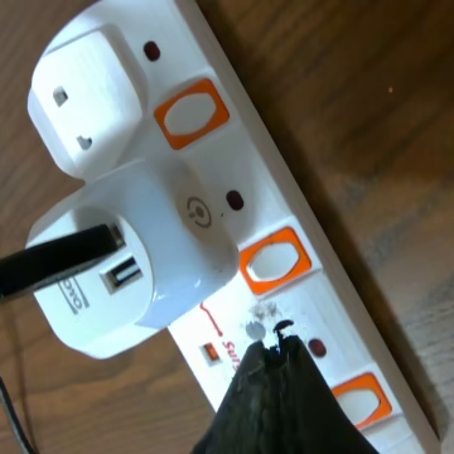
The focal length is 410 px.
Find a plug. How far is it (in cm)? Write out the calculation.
Location: (119, 302)
Edges: (82, 189), (170, 322)
Size in the image = sqrt((170 - 82)^2 + (322 - 189)^2) = 159 px
Real size: about 4.5 cm
Depth = focal length * real size / size in the image = 410 * 4.5 / 159 = 11.6 cm
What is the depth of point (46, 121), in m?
0.149
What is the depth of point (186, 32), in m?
0.129
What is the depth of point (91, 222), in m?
0.111
